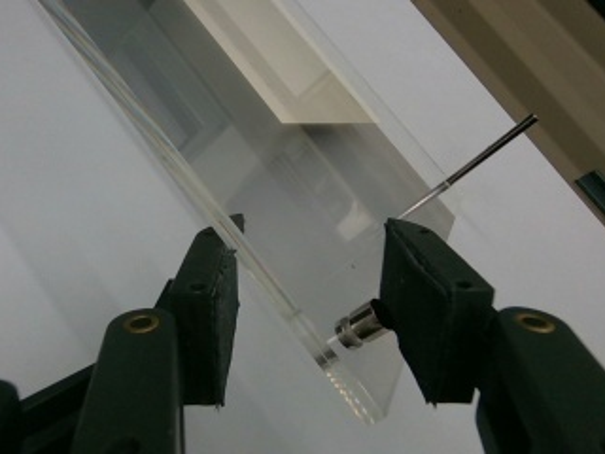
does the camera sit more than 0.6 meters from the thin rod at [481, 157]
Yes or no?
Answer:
No.
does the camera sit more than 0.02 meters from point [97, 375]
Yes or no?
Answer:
Yes.
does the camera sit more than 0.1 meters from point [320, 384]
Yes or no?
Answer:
Yes.
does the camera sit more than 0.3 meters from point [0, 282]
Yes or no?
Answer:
No.
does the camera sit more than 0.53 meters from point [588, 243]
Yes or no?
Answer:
No.
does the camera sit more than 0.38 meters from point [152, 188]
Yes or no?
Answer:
No.
